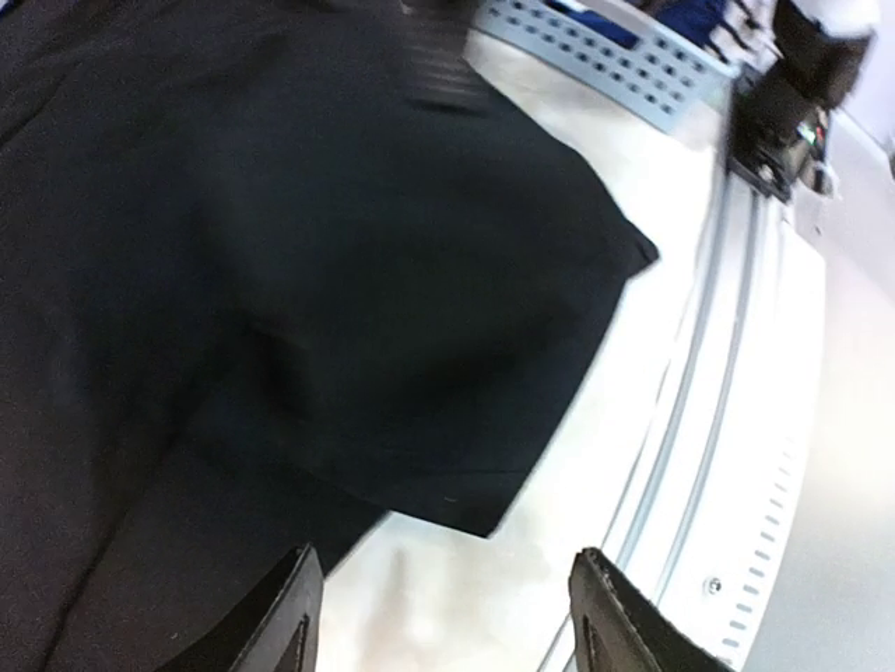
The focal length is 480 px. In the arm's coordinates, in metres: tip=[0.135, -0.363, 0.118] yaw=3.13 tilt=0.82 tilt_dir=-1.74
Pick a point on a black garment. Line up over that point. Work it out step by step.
Black garment: pixel (483, 511)
Spot straight below the gripper: (401, 538)
Error right in the image ≈ 0.037 m
Error up in the image ≈ 0.013 m
Image right, in the arm's axes = (cos(yaw), sin(yaw)) = (cos(3.13), sin(3.13)) = (-1.000, 0.012)
Image up, in the arm's axes = (-sin(yaw), cos(yaw)) = (-0.012, -1.000)
Move = error right * image right + error up * image up = 0.037 * (-1.000, 0.012) + 0.013 * (-0.012, -1.000) = (-0.037, -0.013) m
Goal = tip + move = (0.135, -0.363) + (-0.037, -0.013) = (0.098, -0.376) m
Distance to move = sqrt((-0.037)^2 + (-0.013)^2) = 0.039 m
Lined up before moving (within 0.02 m)? 0.039 >= 0.02, so no
